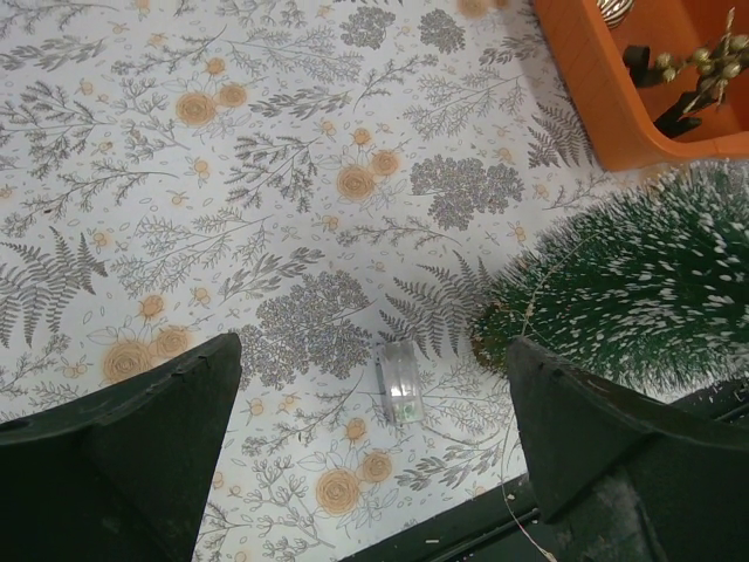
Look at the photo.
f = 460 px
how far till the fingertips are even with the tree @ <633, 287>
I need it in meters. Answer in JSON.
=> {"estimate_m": 0.025}
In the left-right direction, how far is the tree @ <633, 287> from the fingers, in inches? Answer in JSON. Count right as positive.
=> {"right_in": 3.7}
